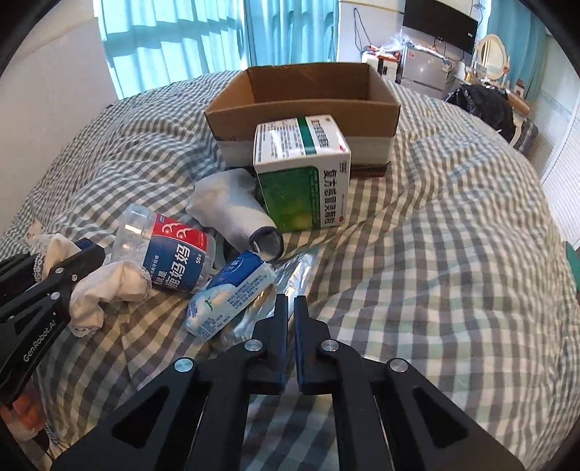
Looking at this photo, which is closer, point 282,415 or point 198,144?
point 282,415

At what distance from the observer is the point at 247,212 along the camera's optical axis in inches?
7.73

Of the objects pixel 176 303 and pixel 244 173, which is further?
pixel 244 173

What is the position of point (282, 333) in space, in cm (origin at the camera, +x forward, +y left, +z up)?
(8.8, 0.3, -3.7)

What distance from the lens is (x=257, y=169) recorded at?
0.558 feet

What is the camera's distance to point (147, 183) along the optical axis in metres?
0.244

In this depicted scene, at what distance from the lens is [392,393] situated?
0.053 metres

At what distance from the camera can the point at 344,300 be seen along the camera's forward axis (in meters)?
0.159

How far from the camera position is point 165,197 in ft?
0.797

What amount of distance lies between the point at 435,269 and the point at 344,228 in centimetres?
11.1

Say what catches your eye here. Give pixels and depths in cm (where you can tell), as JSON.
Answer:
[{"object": "foil pack", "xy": [294, 268]}, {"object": "tissue pack", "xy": [228, 294], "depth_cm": 14.6}]

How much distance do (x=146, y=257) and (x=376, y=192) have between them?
25.7cm

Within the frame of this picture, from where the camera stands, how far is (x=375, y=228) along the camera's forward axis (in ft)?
0.723

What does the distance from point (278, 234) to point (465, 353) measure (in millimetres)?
176

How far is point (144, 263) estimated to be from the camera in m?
0.152

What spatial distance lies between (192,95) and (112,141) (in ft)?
0.875

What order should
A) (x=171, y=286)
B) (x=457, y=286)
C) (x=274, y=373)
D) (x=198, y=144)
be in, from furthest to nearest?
(x=198, y=144) > (x=171, y=286) > (x=457, y=286) > (x=274, y=373)

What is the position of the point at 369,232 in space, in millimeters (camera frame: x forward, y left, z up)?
(219, -82, 12)
